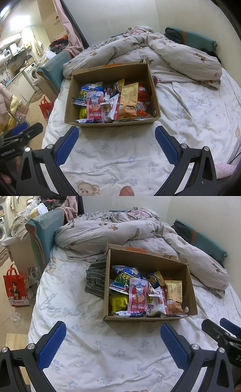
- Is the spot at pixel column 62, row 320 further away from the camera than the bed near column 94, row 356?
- yes
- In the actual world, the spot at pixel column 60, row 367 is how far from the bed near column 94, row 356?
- 9.4 cm
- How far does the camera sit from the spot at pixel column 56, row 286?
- 36.5 cm
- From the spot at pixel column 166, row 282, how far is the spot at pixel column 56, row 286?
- 38.9 cm
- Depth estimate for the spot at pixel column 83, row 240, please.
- 45.7 cm
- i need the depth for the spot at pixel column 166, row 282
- 33.2 cm
